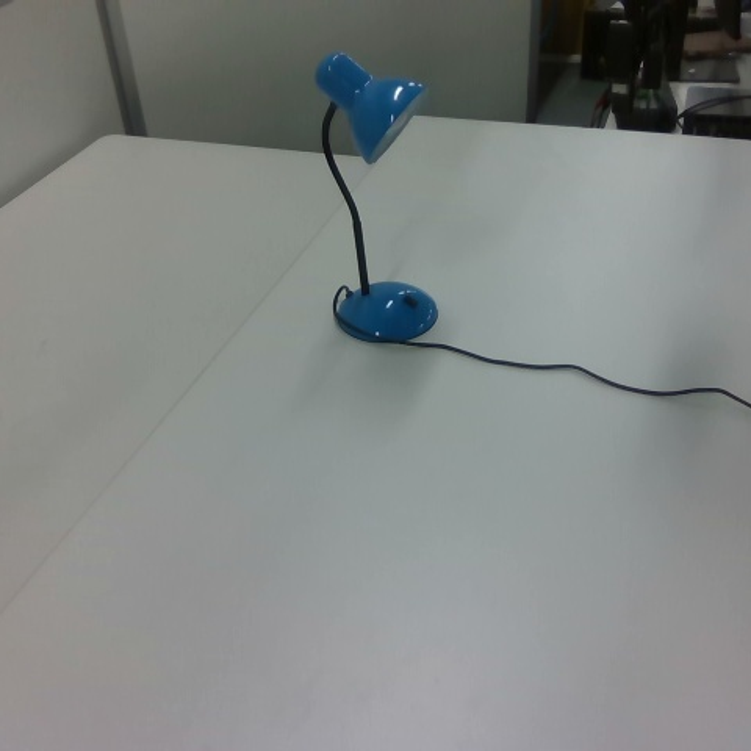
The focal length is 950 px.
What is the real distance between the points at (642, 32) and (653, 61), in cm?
9.3
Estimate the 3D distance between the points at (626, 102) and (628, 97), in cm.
0.6
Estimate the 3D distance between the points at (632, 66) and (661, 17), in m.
0.069
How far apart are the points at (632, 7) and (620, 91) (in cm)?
8.6
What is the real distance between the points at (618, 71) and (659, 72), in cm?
12.0
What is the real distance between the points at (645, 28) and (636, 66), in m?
0.041
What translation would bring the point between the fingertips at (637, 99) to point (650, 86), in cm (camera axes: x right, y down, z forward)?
2.3, -2.3, 2.8
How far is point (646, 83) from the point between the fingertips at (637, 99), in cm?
4.3
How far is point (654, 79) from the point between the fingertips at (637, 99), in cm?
4.5
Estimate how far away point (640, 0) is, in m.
0.998
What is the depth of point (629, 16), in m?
1.012
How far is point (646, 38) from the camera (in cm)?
102.1
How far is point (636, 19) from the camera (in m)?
1.007
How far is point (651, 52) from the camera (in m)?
1.099
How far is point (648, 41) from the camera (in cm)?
102.4
